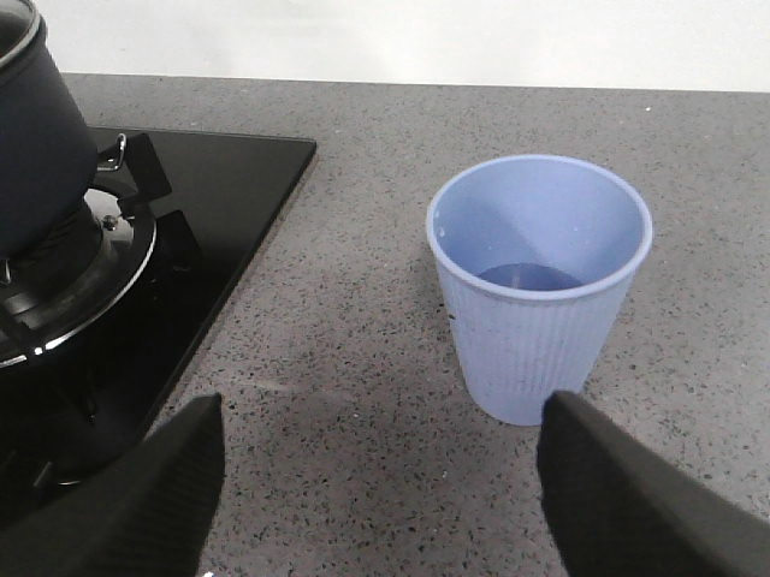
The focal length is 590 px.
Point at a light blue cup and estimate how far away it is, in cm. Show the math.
Location: (551, 227)
Edges: (465, 381), (572, 159)
Apparent span = √((572 − 465)² + (381 − 159)²) = 246 px
True span ≈ 10.8 cm
Distance from the camera = focal length × true span ÷ apparent span = 590 × 10.8 ÷ 246 = 25.9 cm
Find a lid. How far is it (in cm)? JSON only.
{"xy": [19, 17], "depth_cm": 31.6}
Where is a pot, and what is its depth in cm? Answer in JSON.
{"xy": [46, 144], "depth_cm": 30.7}
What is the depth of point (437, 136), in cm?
45.7
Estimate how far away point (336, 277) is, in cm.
36.5
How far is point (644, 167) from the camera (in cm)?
40.2
